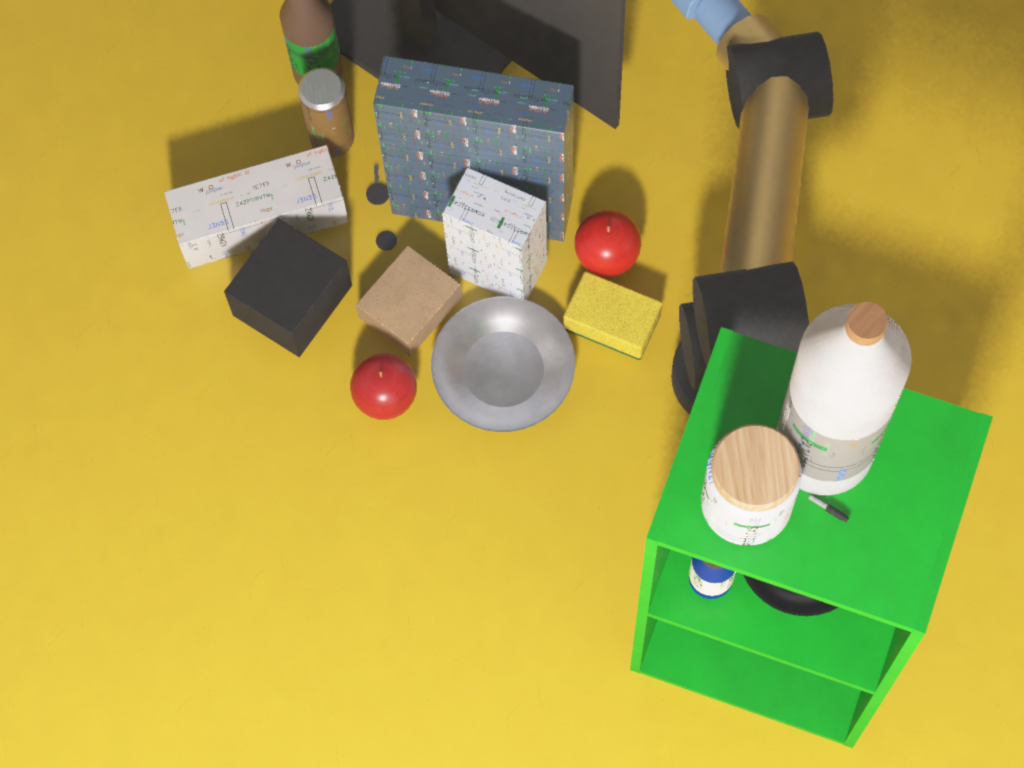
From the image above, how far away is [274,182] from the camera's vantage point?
2640 millimetres

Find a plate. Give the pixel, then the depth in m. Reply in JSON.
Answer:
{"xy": [503, 364], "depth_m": 2.632}

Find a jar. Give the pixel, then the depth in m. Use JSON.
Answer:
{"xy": [751, 484], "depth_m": 1.915}

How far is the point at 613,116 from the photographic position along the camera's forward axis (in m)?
2.611

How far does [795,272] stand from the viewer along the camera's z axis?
91.09 inches

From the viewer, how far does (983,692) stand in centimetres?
249.9

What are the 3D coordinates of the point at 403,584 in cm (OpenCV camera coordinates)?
(-11.9, 22.1, 255.3)

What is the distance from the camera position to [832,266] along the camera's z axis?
266.8 cm

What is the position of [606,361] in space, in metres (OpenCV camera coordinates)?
(0.107, -0.026, 2.635)

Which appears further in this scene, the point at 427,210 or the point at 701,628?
the point at 427,210

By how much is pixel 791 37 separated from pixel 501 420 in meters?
0.530

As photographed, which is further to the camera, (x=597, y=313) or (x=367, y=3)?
(x=367, y=3)

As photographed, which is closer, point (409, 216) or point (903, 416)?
point (903, 416)

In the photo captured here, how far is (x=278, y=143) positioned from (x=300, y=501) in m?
0.442

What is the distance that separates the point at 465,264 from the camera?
103.34 inches

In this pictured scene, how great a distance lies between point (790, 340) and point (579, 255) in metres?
0.394

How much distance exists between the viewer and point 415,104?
242.9 centimetres

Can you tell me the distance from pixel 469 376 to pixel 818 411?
33.08 inches

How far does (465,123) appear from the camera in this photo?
7.986ft
